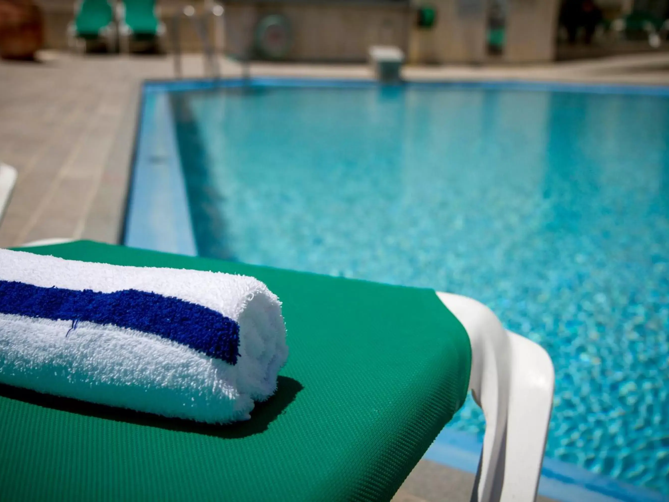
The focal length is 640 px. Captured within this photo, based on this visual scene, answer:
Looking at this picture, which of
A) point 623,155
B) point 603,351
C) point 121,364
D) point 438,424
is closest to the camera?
point 121,364

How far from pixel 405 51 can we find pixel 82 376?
523 inches

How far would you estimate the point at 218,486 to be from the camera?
72 cm

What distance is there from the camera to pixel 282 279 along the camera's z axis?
133cm

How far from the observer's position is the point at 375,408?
34.4 inches

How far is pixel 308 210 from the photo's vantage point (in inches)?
163

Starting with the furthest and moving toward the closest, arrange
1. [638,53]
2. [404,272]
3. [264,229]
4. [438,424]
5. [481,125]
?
[638,53]
[481,125]
[264,229]
[404,272]
[438,424]

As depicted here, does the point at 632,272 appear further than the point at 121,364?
Yes

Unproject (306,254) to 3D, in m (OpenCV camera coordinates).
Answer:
(-0.15, 0.02, 3.39)

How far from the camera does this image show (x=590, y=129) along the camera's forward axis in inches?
278

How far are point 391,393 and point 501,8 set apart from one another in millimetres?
13617

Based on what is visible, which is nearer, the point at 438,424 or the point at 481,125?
the point at 438,424

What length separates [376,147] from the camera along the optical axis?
598 centimetres

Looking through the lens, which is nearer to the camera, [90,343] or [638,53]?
[90,343]

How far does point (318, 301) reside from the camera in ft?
3.99

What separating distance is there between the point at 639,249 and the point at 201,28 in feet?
21.8

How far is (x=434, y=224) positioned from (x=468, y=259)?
0.61 metres

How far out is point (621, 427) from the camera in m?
1.99

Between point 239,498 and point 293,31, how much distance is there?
13067 millimetres

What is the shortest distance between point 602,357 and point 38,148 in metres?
3.46

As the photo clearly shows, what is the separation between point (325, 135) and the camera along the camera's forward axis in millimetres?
6469

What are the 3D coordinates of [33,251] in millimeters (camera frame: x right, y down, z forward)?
(-669, 0, 1419)

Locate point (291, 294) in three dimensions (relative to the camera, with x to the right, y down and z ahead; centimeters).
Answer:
(-8, 8, 124)
